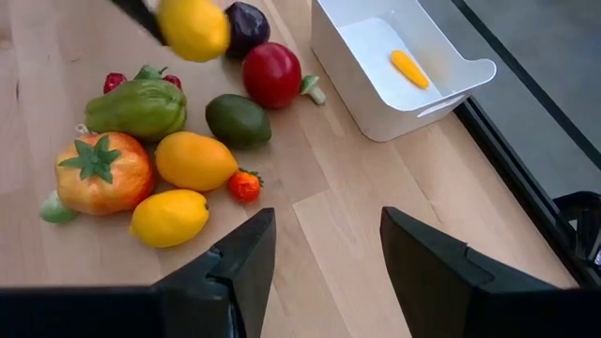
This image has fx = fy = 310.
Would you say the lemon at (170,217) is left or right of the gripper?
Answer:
Looks like left.
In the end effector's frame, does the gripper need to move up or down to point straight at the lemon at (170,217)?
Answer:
The gripper should go down.
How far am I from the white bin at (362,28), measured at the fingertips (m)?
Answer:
Estimated at 0.395 meters.
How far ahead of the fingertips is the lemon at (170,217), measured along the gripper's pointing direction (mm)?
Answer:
139 millimeters from the fingertips.
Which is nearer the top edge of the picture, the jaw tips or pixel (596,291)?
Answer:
The jaw tips are closer to the top edge than pixel (596,291).
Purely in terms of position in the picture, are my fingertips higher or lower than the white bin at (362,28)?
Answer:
The fingertips are lower in the picture.
